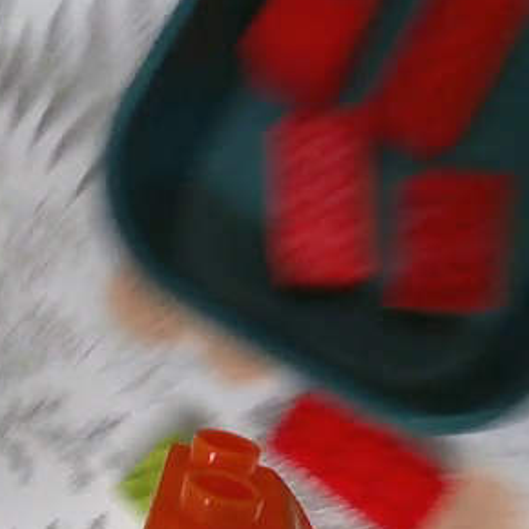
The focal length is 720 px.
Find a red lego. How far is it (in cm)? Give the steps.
Pixel: (303, 42)
Edge pixels: (263, 8), (356, 54)
Span in the image = sqrt((356 - 263)^2 + (54 - 8)^2) = 104 px
Real span ≈ 3.8 cm
Distance = focal length * real span / span in the image = 720 * 3.8 / 104 = 26.3 cm
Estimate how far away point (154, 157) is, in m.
0.257
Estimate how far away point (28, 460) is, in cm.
29.4
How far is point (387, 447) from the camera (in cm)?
25.4
